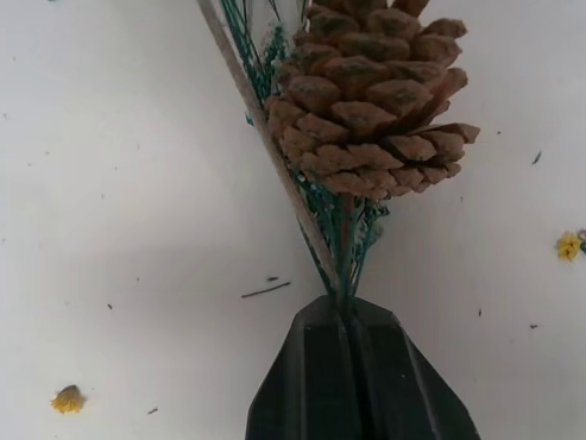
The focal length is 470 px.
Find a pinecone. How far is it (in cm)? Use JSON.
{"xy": [366, 80], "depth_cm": 8.1}
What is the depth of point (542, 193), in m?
0.120
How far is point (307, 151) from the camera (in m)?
0.087
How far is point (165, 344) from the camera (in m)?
0.112
